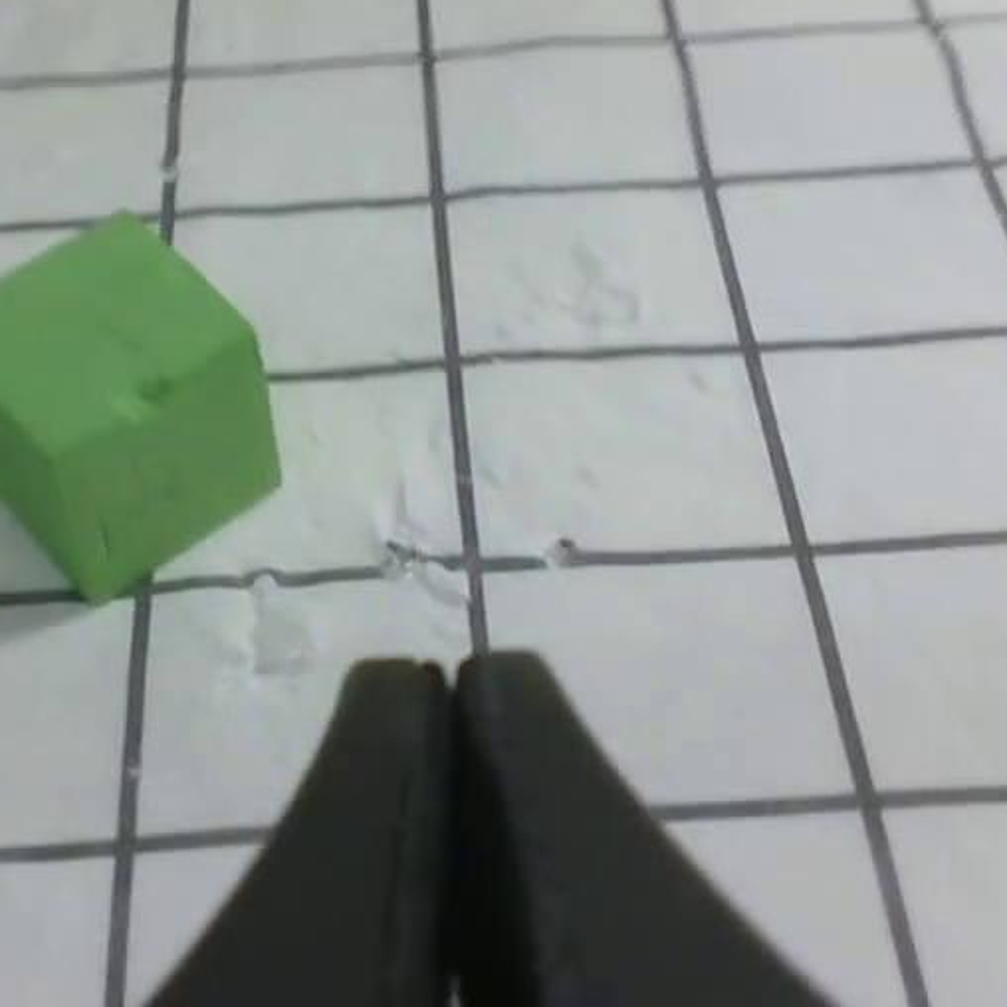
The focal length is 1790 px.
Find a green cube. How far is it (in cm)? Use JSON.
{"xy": [110, 399], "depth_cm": 24.0}
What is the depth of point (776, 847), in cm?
22.9
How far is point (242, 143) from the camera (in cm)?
33.1
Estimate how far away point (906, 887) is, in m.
0.224
